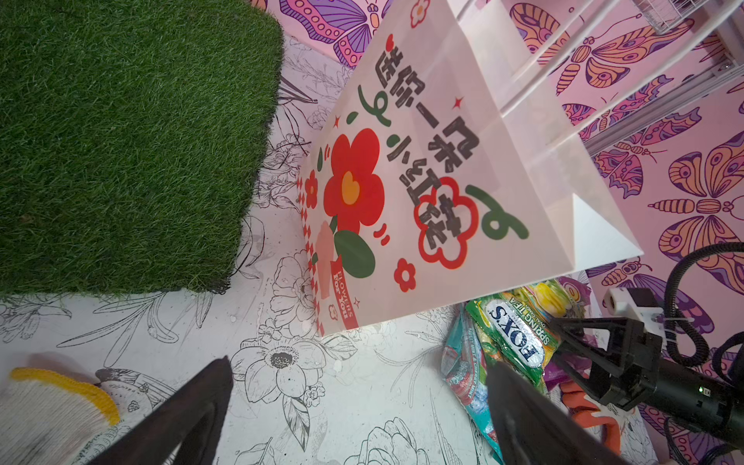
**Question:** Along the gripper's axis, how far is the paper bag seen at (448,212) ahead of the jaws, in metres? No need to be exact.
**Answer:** 0.08

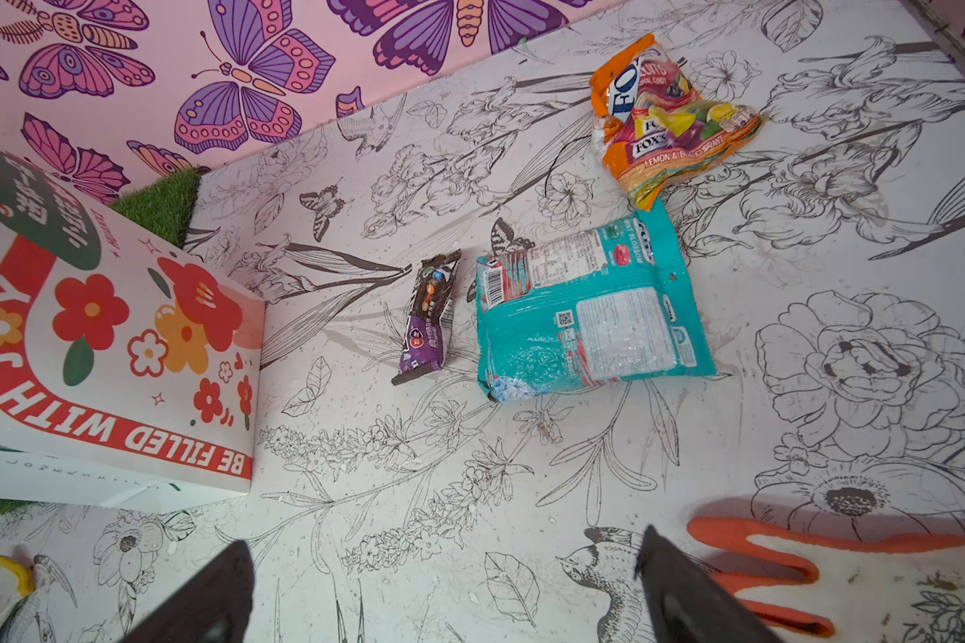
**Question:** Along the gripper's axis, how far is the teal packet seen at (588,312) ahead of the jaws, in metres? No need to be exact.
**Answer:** 0.22

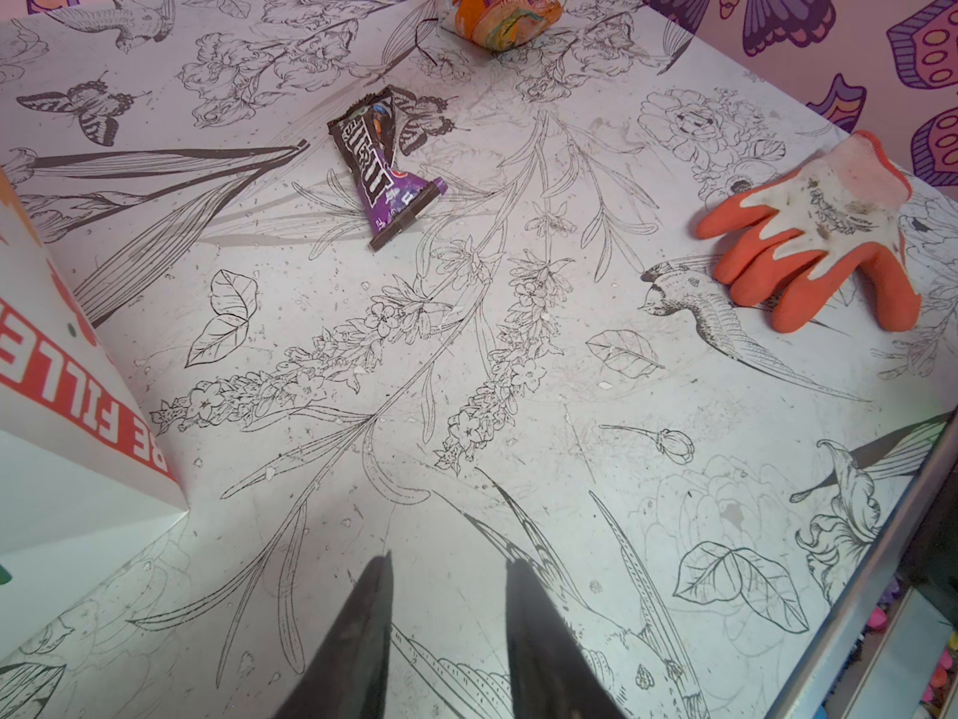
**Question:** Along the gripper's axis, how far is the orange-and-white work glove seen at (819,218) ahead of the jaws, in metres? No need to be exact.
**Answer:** 0.26

